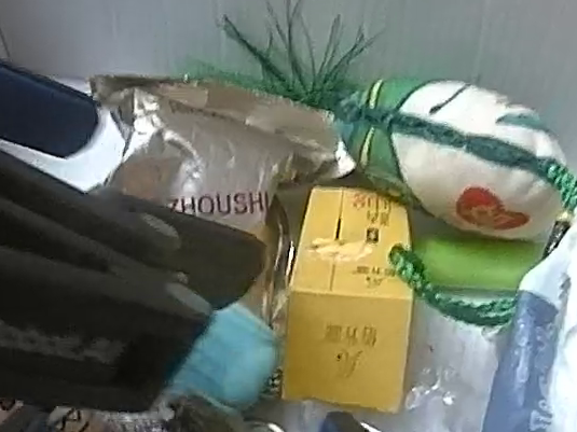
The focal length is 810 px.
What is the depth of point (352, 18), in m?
0.25
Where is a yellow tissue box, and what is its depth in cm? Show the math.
Pixel: (345, 344)
Edge pixels: (289, 294), (412, 304)
Span in the image = sqrt((412 - 289)^2 + (304 - 294)^2) = 123 px
Physical span: about 3.0 cm
Distance = focal length * physical span / span in the image = 810 * 3.0 / 123 = 19.8 cm
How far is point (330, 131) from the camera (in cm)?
26.3
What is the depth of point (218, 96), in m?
0.26
